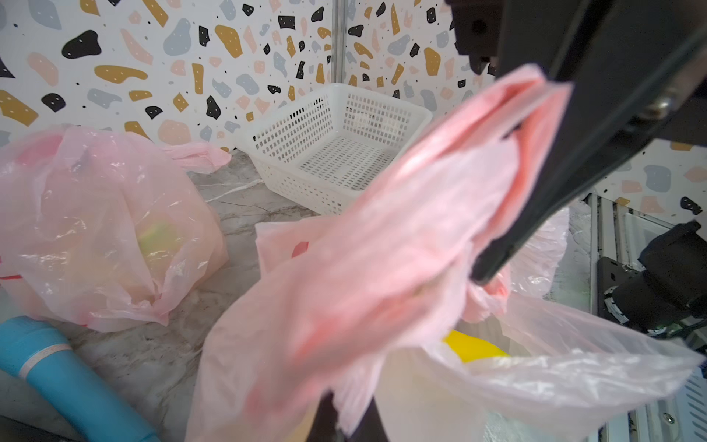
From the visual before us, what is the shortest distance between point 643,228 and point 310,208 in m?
0.687

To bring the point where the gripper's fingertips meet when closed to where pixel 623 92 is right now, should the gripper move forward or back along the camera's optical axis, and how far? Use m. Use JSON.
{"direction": "back", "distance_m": 0.044}

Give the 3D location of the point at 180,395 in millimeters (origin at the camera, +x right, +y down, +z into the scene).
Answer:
(-178, 164, 261)

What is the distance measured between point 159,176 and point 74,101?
247mm

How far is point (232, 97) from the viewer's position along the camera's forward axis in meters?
0.547

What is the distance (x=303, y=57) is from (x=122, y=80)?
1.347 ft

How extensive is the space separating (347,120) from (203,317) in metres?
0.513

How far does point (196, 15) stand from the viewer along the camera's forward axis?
43.1cm

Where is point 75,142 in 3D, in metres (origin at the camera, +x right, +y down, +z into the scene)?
(-0.265, -0.080, 0.239)

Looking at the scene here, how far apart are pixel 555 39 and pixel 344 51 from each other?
2.662ft

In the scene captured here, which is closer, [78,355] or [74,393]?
[74,393]

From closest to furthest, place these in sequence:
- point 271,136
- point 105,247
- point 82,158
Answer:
1. point 105,247
2. point 82,158
3. point 271,136

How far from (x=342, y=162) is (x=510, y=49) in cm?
51.2

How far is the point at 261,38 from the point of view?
0.542 m

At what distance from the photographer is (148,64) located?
407mm

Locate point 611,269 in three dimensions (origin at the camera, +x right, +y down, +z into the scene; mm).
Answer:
(440, 62, 415)

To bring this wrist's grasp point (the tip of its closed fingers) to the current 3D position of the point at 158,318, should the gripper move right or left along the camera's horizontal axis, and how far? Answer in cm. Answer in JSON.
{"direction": "left", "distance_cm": 18.8}

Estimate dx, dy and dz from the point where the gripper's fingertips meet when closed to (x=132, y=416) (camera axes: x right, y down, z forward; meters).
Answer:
(-0.204, 0.113, 0.136)

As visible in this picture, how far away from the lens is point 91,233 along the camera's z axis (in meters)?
0.217

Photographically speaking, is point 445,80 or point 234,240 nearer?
point 234,240

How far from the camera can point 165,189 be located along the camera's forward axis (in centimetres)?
26.3

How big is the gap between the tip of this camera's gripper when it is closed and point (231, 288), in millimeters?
297

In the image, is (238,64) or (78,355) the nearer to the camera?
(78,355)

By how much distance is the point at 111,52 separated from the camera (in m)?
0.366

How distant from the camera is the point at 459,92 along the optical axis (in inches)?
24.49

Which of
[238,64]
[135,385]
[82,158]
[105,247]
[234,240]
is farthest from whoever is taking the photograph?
[238,64]

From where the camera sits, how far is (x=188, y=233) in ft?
0.887
